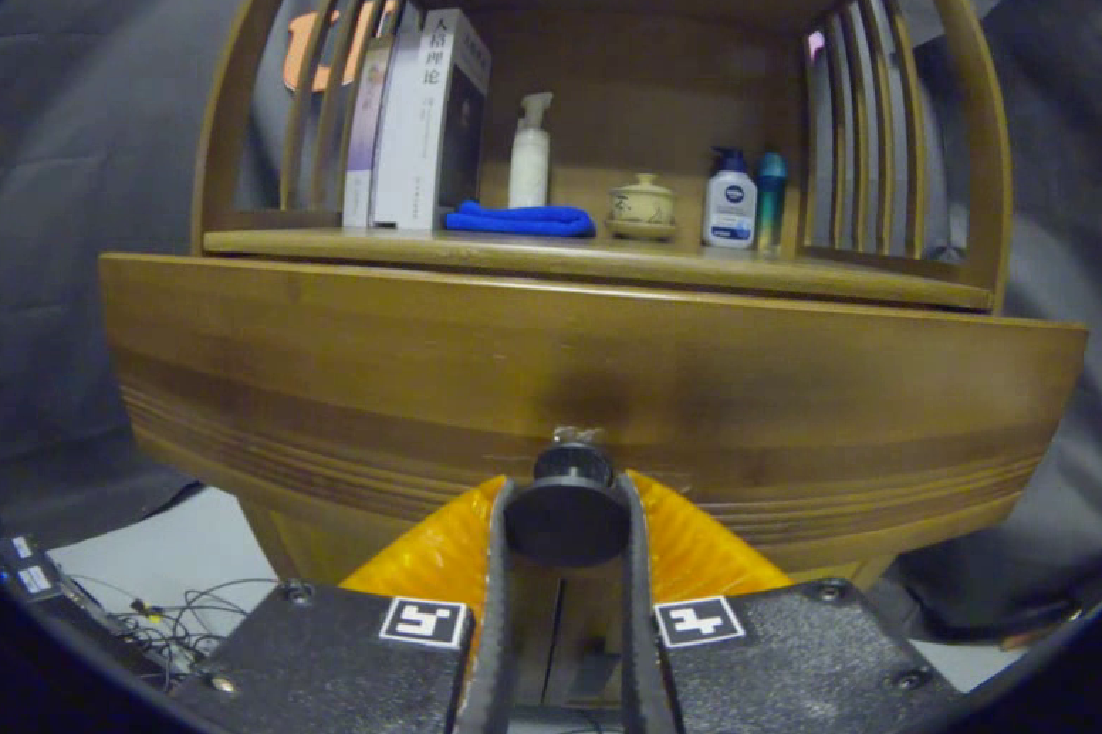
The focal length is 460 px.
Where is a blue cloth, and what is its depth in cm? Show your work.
Location: (551, 220)
Edge pixels: (448, 214), (592, 223)
Size in pixels = √((592 - 448)² + (223 - 214)²) = 144 px
Real size ≈ 13.8 cm
Depth = focal length · real size / size in pixels = 460 · 13.8 / 144 = 44.1 cm
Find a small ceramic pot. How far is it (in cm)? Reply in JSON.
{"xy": [639, 199], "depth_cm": 48.0}
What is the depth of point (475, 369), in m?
0.142
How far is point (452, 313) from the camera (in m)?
0.139
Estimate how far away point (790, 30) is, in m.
0.462
